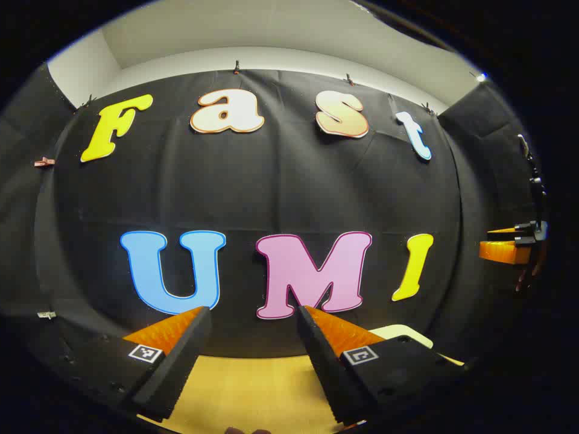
Question: I want to know how far the spot at (342, 248) is from the camera. Roughly is fine.
Answer: About 55 centimetres

Question: How far is the spot at (260, 106) located from the spot at (409, 180)? Roughly is fine.
Answer: About 58 centimetres

Question: Please give distance of the spot at (154, 336) from the spot at (207, 270). Roughly is fine.
Answer: About 42 centimetres

Question: Distance of the spot at (339, 240) from the lens? Roughly is fine.
Answer: About 55 centimetres

Question: Can you estimate how far the spot at (339, 240) is from the spot at (342, 248)? Roughly is fine.
Answer: About 3 centimetres

